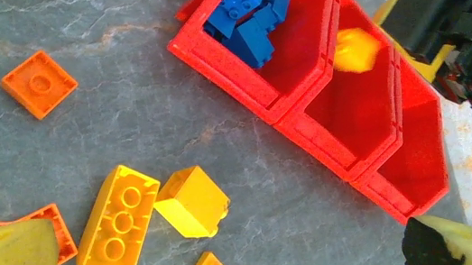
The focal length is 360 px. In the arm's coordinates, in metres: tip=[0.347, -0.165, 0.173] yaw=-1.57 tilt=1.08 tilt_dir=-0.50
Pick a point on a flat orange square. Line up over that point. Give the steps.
Flat orange square: pixel (39, 84)
Where the gripper would land: (45, 252)
Error right in the image ≈ -0.026 m
Error up in the image ≈ 0.097 m
Image right, in the arm's axes = (cos(yaw), sin(yaw)) = (cos(-1.57), sin(-1.57)) = (0.001, -1.000)
Image up, in the arm's axes = (-sin(yaw), cos(yaw)) = (1.000, 0.001)
Move = error right * image right + error up * image up = -0.026 * (0.001, -1.000) + 0.097 * (1.000, 0.001) = (0.097, 0.026) m
Target = tip + move = (0.347, -0.165) + (0.097, 0.026) = (0.444, -0.139) m
Length of the move = sqrt(0.097^2 + 0.026^2) = 0.100 m
Already lined up (within 0.02 m)? 0.100 >= 0.02, so no
